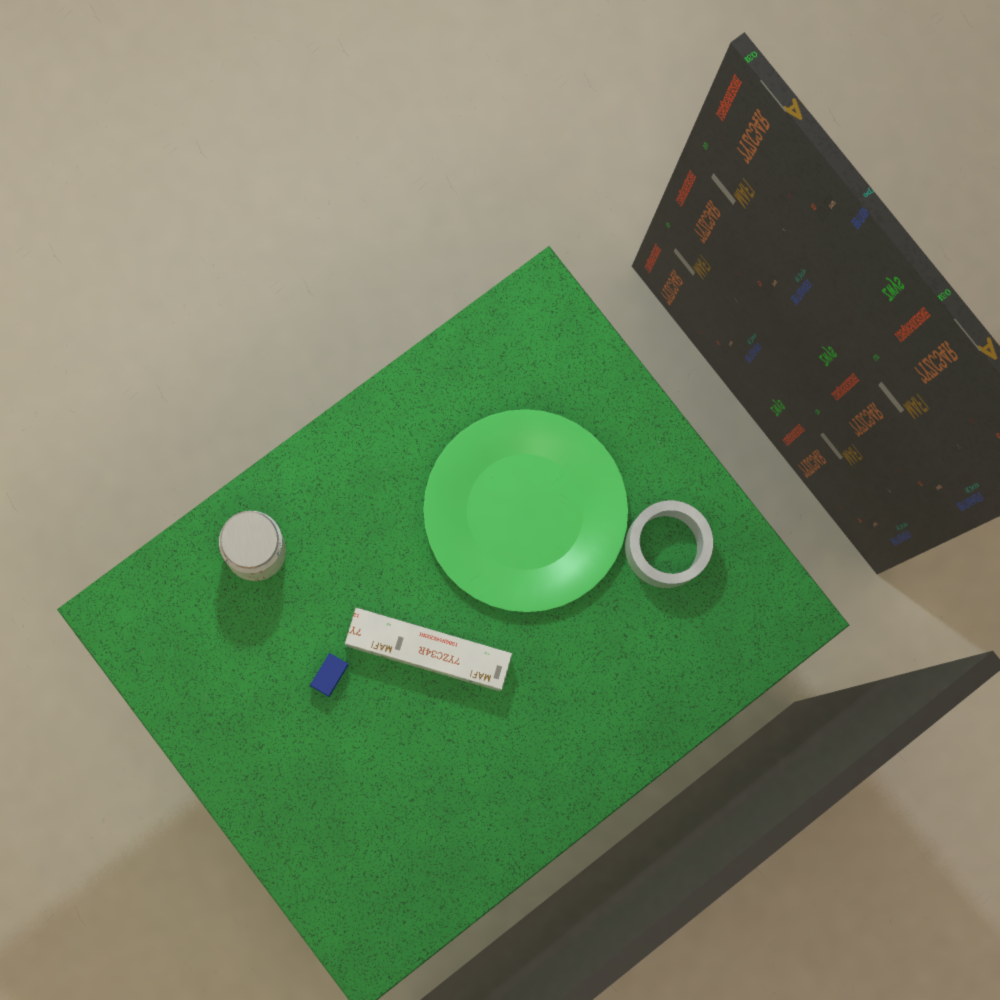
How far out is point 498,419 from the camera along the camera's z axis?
93.05 inches

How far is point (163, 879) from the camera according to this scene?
2.89 metres

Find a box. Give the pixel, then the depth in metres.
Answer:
[428,649], 2.296 metres

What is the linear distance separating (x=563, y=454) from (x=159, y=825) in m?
0.95

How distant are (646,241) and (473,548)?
30.03 inches

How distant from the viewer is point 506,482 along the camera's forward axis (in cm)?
236.6

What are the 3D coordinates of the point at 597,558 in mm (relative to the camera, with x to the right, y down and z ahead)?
(117, 70, 2347)

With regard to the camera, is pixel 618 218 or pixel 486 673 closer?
pixel 486 673

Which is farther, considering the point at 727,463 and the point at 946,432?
the point at 727,463

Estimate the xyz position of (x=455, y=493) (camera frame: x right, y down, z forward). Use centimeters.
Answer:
(-5.3, -0.8, 235.5)

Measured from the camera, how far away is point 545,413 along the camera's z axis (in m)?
2.37

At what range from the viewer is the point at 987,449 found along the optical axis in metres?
2.30

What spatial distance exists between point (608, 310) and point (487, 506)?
783 mm

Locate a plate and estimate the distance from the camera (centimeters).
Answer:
(525, 510), 236.2 centimeters

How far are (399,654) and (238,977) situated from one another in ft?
2.70

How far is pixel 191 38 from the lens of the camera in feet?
10.14

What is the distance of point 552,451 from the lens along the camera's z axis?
237.1 cm

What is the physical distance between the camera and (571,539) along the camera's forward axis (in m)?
2.36
